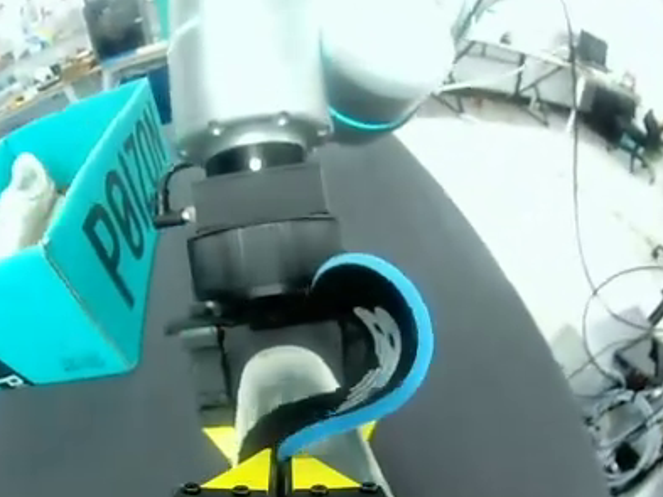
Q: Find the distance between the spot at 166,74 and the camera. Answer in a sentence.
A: From the lens, the spot at 166,74 is about 2.109 m away.
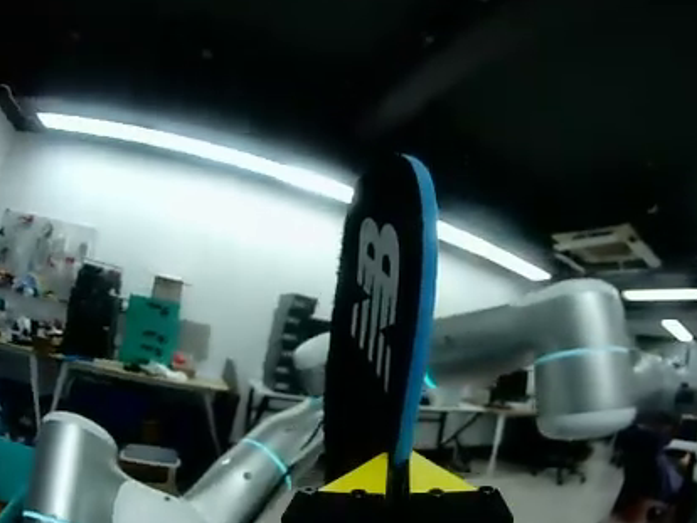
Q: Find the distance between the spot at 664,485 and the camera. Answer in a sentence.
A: From the lens, the spot at 664,485 is about 1.011 m away.
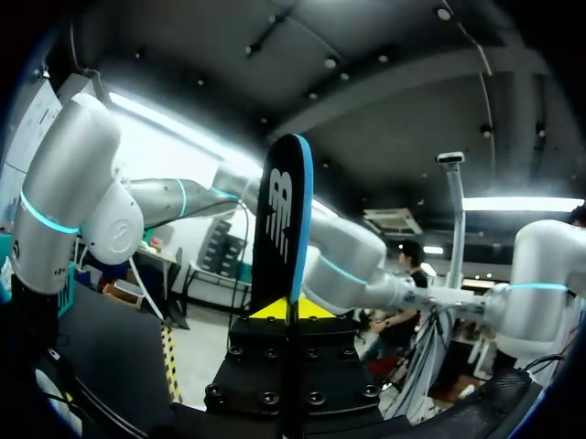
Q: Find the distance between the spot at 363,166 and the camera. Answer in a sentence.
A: From the lens, the spot at 363,166 is about 3.189 m away.
